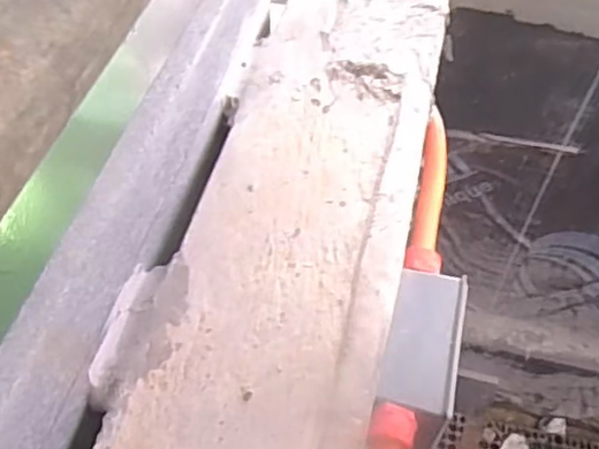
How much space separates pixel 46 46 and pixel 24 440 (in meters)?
0.28

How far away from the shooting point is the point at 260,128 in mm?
557

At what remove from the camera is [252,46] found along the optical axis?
24.55 inches

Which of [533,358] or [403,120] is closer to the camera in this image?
[403,120]

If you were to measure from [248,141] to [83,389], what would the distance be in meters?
0.24

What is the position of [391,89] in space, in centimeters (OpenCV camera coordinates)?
(8.1, -12.0, 58.3)

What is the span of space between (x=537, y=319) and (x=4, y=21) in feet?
4.51

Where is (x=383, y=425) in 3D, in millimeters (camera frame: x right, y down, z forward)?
(57, 137, 455)

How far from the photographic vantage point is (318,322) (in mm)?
448

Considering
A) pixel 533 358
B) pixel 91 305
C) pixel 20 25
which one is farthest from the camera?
pixel 533 358

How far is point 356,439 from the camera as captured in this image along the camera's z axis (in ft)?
1.31

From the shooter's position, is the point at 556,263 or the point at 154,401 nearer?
the point at 154,401

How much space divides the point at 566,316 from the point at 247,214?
3.505 ft

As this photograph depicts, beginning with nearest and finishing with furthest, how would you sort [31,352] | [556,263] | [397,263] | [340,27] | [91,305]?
[31,352], [91,305], [397,263], [340,27], [556,263]

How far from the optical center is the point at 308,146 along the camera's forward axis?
547 millimetres

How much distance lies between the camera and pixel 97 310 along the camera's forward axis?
0.41 metres

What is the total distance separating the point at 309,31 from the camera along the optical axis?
632 mm

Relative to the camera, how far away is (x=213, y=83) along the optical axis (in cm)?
54.3

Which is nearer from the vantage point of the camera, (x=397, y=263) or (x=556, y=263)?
(x=397, y=263)

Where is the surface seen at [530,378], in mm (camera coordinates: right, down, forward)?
(506, 336, 1462)

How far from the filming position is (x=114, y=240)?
1.358 ft

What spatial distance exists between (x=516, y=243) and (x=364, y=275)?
2.685 ft

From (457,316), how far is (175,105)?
0.863 ft
